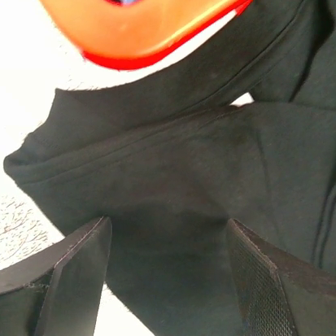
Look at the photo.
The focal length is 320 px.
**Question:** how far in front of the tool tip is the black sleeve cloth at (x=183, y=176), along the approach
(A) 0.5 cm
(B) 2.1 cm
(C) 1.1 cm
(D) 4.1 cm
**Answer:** B

